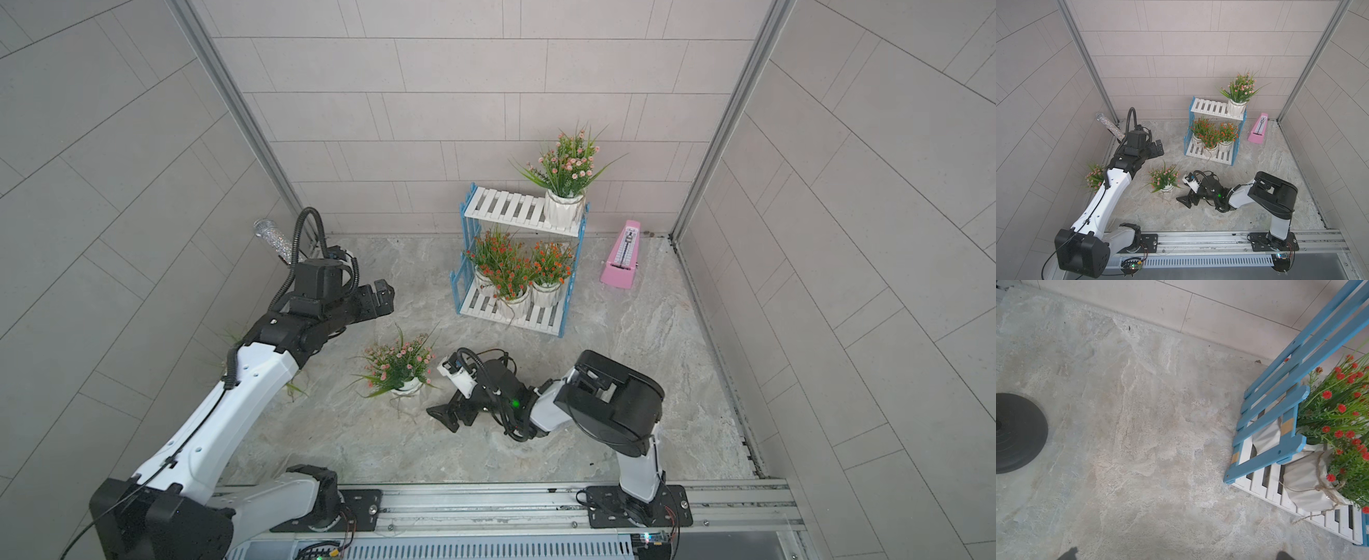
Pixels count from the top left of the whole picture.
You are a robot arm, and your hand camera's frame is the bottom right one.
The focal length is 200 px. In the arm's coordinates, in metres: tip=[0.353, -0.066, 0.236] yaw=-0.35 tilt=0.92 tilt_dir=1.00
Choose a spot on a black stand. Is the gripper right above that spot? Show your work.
Black stand: at (996, 433)
Going straight down, the gripper lands at: (1135, 542)
Gap right in the image ≈ -0.202 m
Gap up in the image ≈ 0.130 m
Image right, in the arm's axes = (cos(yaw), sin(yaw)) = (cos(-0.35), sin(-0.35)) = (0.939, -0.343)
Image up, in the arm's axes = (-sin(yaw), cos(yaw)) = (0.343, 0.939)
Move = gap right × image right + gap up × image up = -0.202 × (0.939, -0.343) + 0.130 × (0.343, 0.939) = (-0.145, 0.191) m
Goal = tip + move = (0.353, -0.066) + (-0.145, 0.191) = (0.208, 0.125) m
Length of the move = √((-0.145)² + 0.191²) = 0.240 m
Lined up (within 0.02 m)? 0.240 ≥ 0.02, so no
